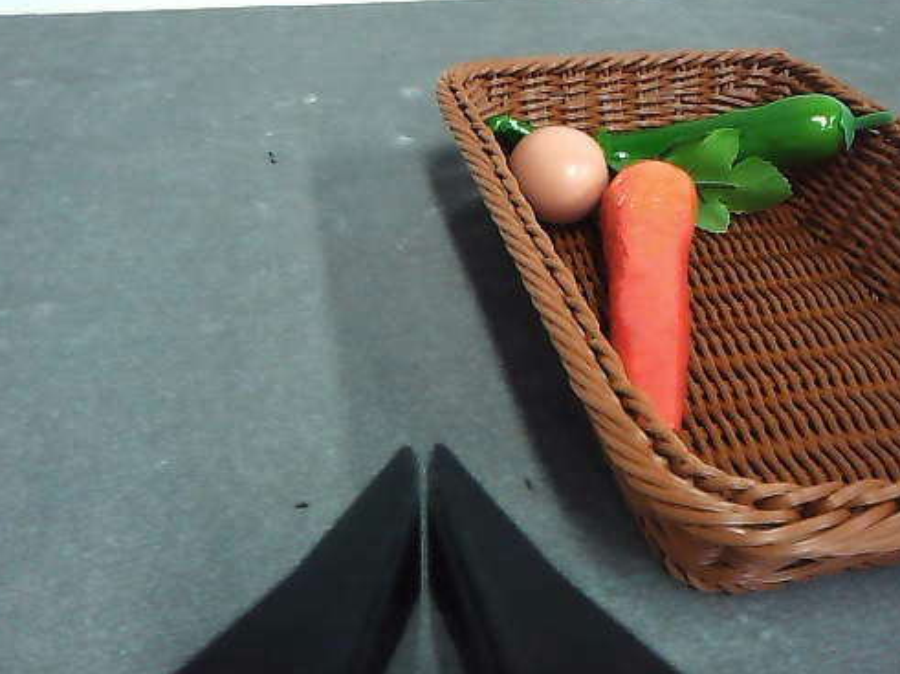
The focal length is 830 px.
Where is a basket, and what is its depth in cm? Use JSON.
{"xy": [618, 411], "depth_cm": 21.1}
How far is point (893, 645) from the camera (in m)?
0.228
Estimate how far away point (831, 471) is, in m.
0.263
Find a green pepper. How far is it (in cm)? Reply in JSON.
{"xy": [746, 129], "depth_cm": 38.1}
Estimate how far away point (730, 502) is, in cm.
18.7
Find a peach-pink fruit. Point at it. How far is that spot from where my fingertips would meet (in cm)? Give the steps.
Where the fingertips would meet: at (431, 468), depth ≈ 12.3 cm
Peach-pink fruit: at (561, 169), depth ≈ 36.2 cm
Ahead = object depth − fingertip depth = 36.2 − 12.3 = 23.9 cm
Right of the fingertips ≈ 5.9 cm
Down from the fingertips ≈ -7.3 cm
Straight-line distance = √(ahead² + right² + down²) = √(23.9² + 5.9² + (-7.3)²) = 25.7 cm
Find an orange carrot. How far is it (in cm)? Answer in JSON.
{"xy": [653, 270], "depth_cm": 30.4}
